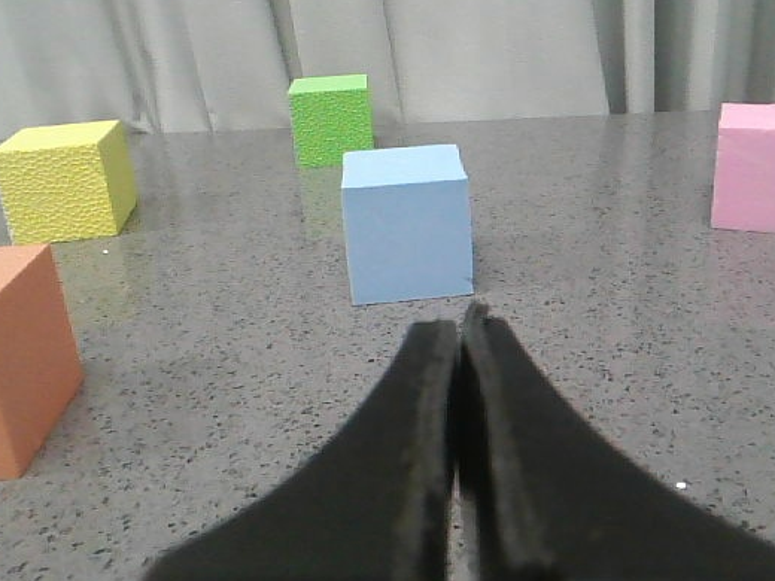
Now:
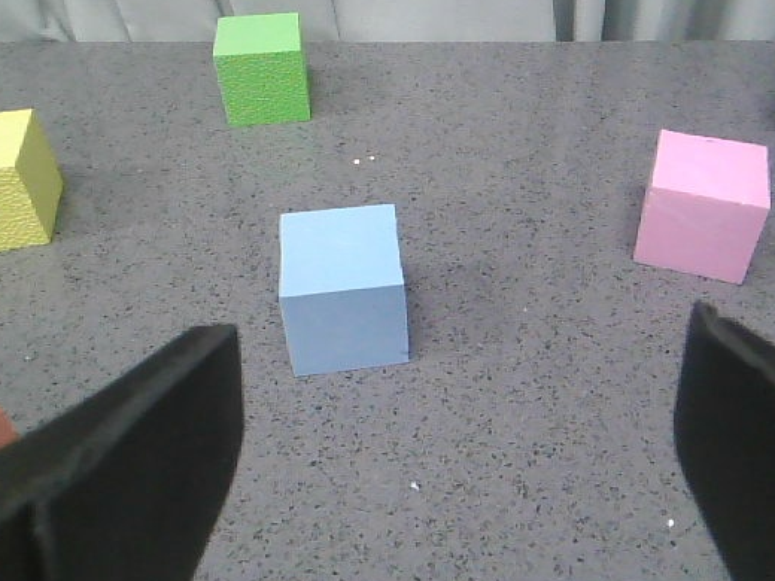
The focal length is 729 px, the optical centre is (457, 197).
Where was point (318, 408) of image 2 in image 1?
[377, 325]
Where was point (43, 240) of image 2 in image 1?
[112, 231]
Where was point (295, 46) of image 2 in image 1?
[363, 86]
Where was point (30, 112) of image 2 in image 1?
[117, 120]
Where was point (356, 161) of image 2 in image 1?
hidden
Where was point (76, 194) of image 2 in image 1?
[148, 208]
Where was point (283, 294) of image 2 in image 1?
[345, 186]
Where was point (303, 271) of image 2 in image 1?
[365, 176]
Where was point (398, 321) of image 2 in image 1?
[462, 231]
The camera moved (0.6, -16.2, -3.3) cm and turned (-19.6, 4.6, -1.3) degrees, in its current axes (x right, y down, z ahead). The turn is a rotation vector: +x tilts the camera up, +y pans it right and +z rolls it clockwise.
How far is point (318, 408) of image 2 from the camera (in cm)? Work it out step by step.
Same point in image 1: (377, 325)
Lens distortion: small
Corrected for the turn = (377, 325) rotated by (19.6, -4.6, 1.3) degrees = (317, 70)
Parallax in y = 70 − 408 = -338 px
Pixels from centre = 70 − 197 = -127 px
Depth = (focal length × move down − pixels from centre × move ahead) / parallax = (729 × (-16.2) − (-127) × (-3.3)) / (-338) = (-11809.8 − 419.1) / (-338) = -12228.9 / (-338) = 36.2 cm
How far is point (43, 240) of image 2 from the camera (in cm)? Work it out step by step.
Same point in image 1: (112, 231)
Lens distortion: small
Corrected for the turn = (112, 231) rotated by (19.6, -4.6, 1.3) degrees = (21, -39)
Parallax in y = -39 − 240 = -279 px
Pixels from centre = -39 − 197 = -236 px
Depth = (focal length × move down − pixels from centre × move ahead) / parallax = (729 × (-16.2) − (-236) × (-3.3)) / (-279) = (-11809.8 − 778.8) / (-279) = -12588.6 / (-279) = 45.1 cm
